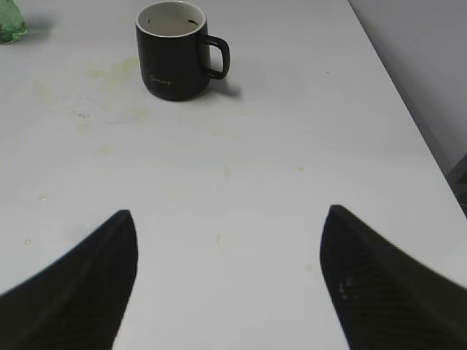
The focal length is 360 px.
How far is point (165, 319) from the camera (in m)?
0.292
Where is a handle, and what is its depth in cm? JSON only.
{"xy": [208, 40], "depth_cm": 40.7}
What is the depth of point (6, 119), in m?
0.418
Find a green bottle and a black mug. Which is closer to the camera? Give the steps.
Green bottle: at (13, 29), depth ≈ 50.6 cm
Black mug: at (174, 40), depth ≈ 38.5 cm
Depths: 38.5 < 50.6
Answer: black mug
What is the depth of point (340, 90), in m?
0.476
